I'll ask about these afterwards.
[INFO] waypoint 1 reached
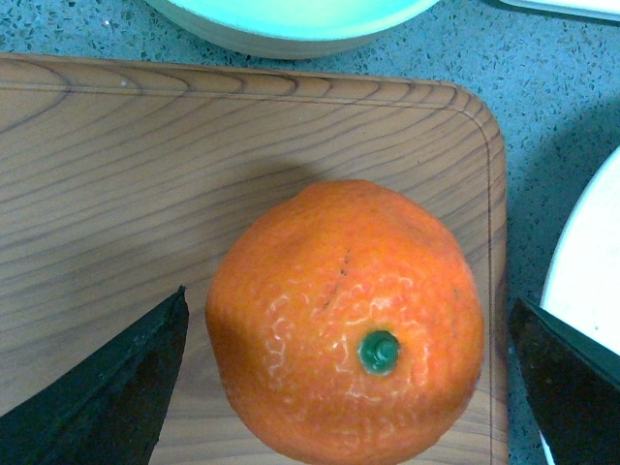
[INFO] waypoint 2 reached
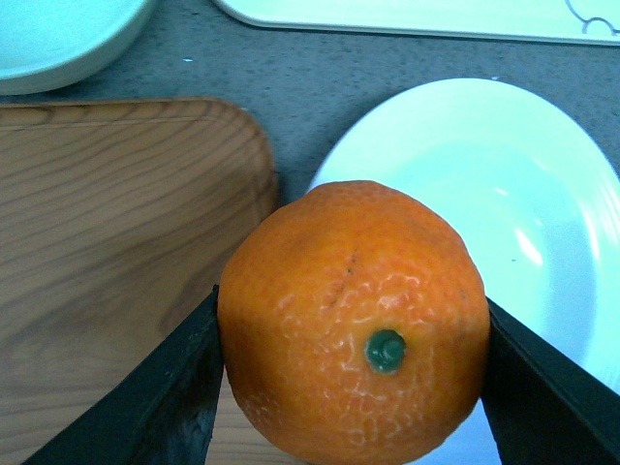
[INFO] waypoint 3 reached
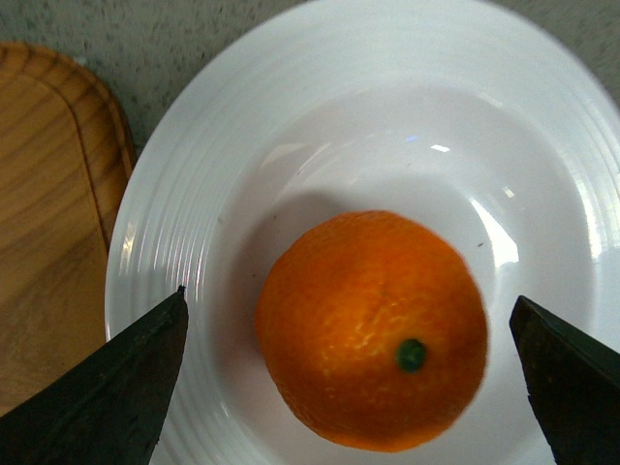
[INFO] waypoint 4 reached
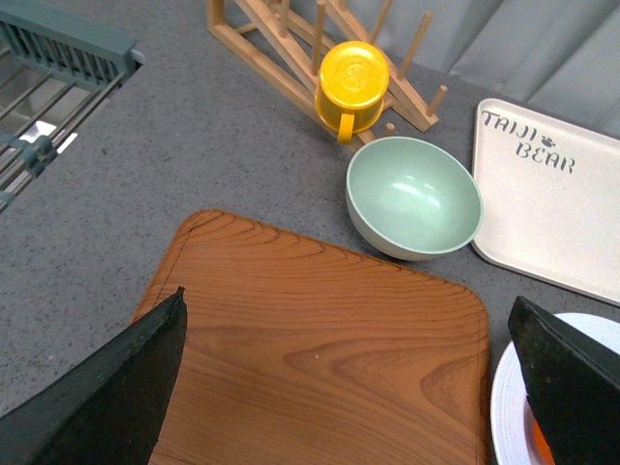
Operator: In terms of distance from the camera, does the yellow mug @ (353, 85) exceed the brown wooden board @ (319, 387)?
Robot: Yes
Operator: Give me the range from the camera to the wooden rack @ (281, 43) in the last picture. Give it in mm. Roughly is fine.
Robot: 436
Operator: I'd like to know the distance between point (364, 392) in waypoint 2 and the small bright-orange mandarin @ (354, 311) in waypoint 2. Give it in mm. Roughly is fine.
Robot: 16
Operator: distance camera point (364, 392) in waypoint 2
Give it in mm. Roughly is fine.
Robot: 74
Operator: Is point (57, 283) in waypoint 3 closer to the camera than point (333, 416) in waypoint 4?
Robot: Yes
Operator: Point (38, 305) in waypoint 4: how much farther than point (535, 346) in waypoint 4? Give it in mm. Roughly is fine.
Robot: 224
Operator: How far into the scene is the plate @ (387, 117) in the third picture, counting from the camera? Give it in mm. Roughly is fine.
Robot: 149
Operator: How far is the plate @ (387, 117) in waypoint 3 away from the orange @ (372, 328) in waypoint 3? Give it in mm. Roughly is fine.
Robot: 90
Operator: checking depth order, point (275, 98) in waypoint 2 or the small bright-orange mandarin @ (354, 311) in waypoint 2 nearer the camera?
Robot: small bright-orange mandarin @ (354, 311) in waypoint 2
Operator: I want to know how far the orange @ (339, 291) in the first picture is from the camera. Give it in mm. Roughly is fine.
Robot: 75
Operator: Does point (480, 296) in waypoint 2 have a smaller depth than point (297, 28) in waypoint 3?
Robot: Yes
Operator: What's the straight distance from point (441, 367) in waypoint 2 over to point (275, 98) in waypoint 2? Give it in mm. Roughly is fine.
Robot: 170
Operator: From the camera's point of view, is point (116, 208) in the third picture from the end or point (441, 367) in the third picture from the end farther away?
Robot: point (116, 208) in the third picture from the end
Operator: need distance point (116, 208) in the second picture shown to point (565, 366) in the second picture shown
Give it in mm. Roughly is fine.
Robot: 170
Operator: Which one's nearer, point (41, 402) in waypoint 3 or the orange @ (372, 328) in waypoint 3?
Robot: point (41, 402) in waypoint 3
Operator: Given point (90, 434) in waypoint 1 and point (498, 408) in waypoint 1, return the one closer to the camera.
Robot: point (90, 434) in waypoint 1
